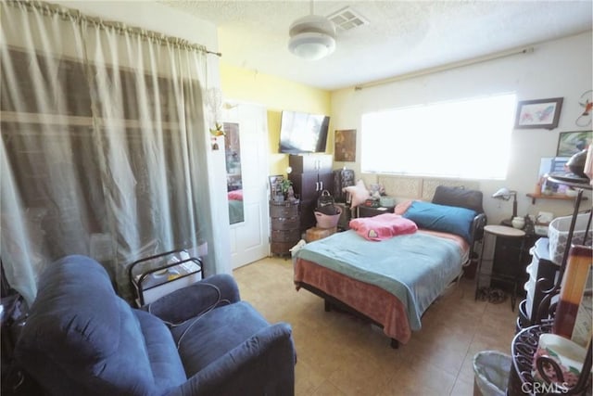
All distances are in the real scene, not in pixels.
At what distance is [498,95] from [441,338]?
273 cm

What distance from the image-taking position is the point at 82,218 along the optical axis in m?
1.65

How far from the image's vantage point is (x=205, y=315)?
1.63 m

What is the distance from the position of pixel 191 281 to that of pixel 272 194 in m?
1.93

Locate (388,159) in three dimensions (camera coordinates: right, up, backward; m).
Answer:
(1.46, 0.62, -3.90)

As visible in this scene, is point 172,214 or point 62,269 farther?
point 172,214

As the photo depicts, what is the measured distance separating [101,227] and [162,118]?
2.96 feet

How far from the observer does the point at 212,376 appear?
3.36 ft

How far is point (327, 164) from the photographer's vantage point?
4.09 meters

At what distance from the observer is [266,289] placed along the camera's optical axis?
9.28ft

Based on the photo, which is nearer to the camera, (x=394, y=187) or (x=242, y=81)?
(x=242, y=81)

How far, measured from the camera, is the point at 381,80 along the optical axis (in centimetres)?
373

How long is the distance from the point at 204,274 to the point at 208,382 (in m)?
1.24

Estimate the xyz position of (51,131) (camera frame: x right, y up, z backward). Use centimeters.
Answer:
(-150, 41, -151)

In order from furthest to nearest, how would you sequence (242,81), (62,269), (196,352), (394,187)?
(394,187), (242,81), (196,352), (62,269)

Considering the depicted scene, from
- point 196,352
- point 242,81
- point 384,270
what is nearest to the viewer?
point 196,352

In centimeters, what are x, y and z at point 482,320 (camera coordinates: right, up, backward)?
(168, -110, -222)

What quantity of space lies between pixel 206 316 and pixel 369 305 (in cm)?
117

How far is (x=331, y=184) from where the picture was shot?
4.14m

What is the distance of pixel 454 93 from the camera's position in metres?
3.14

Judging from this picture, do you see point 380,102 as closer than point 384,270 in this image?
No

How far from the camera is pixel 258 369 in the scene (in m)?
1.14

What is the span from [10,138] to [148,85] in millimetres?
838
